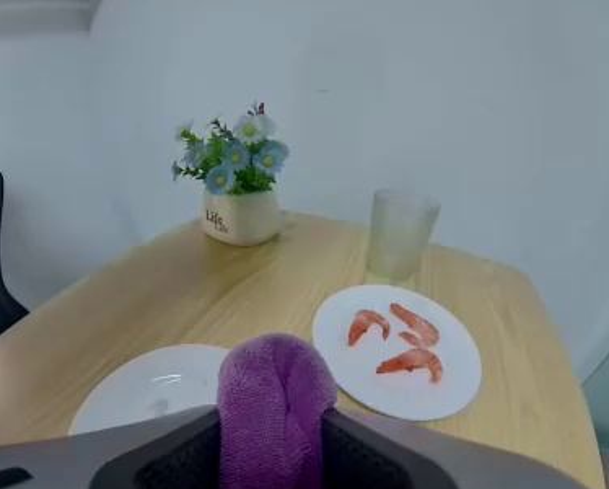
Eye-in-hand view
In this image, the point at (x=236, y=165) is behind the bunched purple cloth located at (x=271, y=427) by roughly 213 millimetres.
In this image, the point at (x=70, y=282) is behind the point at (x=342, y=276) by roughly 781 millimetres.
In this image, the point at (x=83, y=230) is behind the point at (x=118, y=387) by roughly 995 millimetres.
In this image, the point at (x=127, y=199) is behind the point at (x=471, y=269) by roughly 856 millimetres.
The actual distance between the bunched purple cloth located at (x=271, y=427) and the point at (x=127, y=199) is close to 1521 millimetres.
